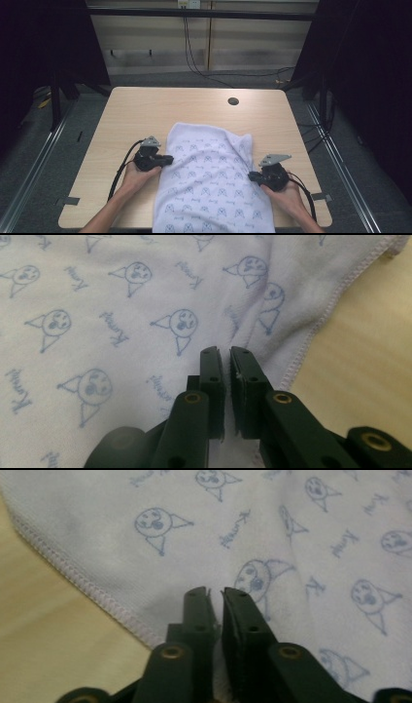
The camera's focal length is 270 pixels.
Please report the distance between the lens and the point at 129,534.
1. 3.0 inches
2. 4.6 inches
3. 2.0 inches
2

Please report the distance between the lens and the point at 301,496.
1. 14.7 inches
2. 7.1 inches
2

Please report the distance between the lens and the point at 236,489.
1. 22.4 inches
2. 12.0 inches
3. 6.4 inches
3

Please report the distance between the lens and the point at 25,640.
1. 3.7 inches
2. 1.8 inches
1

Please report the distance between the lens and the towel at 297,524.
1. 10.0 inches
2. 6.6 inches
2

